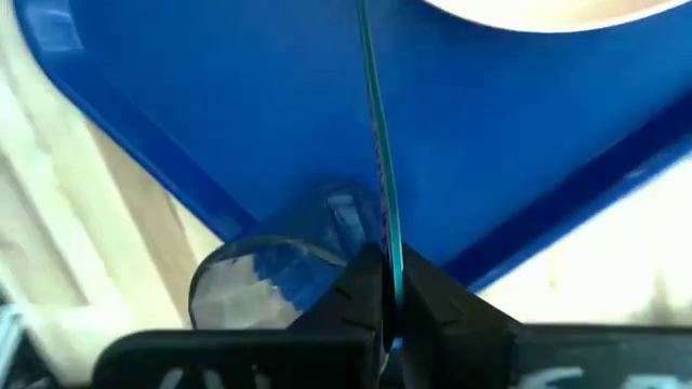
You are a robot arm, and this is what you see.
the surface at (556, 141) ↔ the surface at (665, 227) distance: 9.2 centimetres
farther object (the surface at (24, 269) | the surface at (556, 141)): The surface at (24, 269)
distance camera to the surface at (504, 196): 23.2 centimetres
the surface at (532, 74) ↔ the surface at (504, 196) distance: 7.7 centimetres
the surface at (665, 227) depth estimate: 22.2 centimetres
